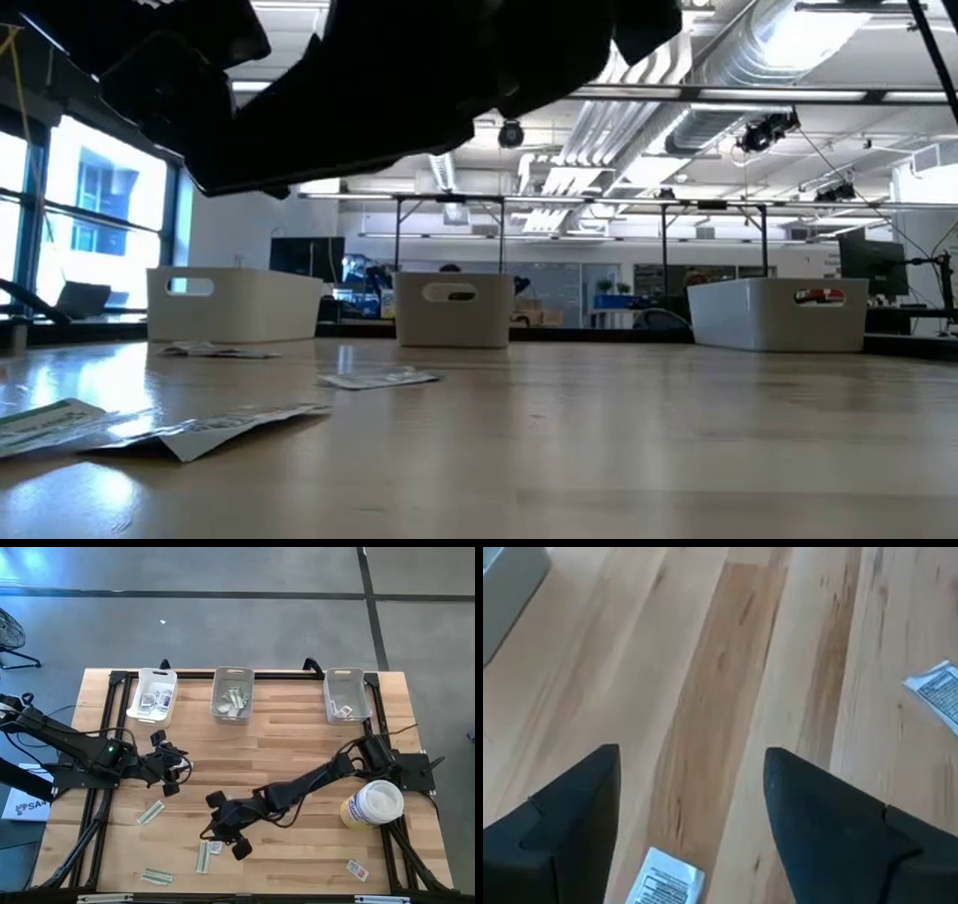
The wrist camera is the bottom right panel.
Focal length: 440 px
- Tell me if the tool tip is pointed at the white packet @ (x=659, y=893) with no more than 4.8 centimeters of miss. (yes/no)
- No.
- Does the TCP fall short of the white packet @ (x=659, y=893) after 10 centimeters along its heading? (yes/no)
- No.
